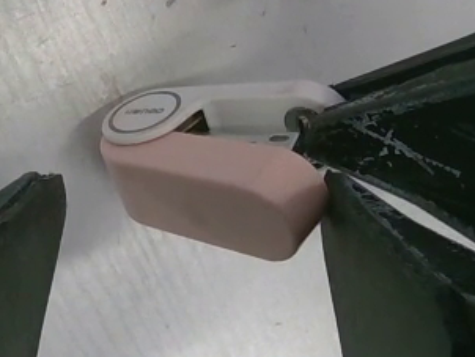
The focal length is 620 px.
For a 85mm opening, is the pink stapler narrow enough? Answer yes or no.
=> yes
